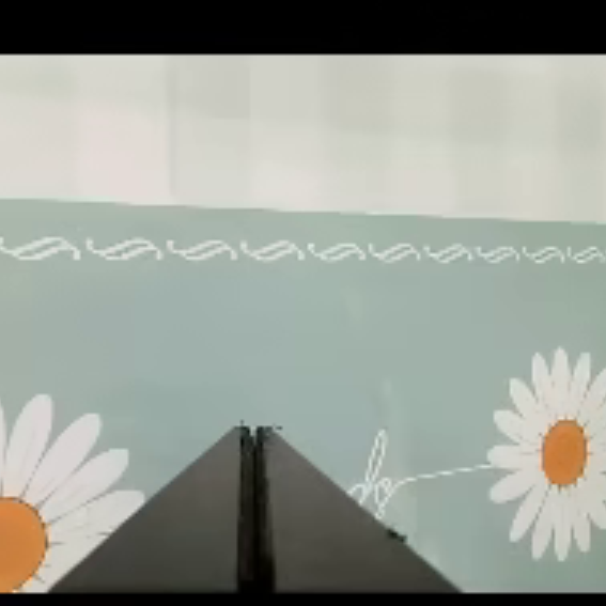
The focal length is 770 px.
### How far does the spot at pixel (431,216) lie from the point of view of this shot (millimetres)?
395 millimetres

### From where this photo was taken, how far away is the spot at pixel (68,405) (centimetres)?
29.6 centimetres

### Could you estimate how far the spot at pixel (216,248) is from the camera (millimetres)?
333 millimetres

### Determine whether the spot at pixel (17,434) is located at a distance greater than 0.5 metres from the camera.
No

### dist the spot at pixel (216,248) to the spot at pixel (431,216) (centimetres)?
12.1 centimetres

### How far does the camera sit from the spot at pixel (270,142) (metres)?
0.347 metres

